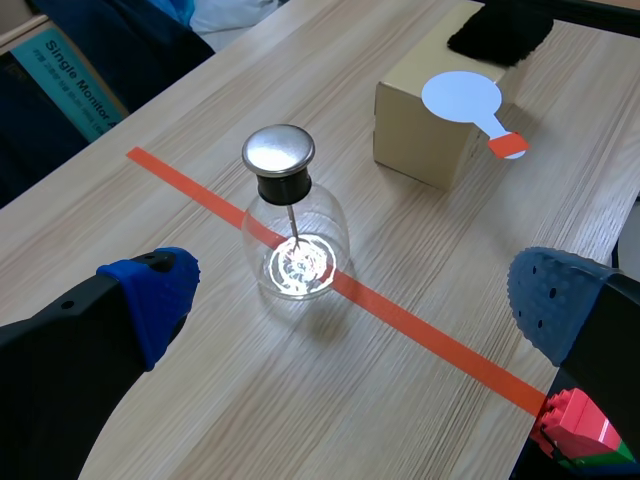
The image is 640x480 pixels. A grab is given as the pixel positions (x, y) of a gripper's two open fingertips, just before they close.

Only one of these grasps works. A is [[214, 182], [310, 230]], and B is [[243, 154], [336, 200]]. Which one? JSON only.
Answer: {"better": "B", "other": "slips"}

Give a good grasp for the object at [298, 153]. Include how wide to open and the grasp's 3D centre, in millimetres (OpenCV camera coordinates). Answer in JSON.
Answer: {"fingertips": [[238, 188], [331, 165]], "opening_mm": 70, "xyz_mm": [-28, -52, 288]}

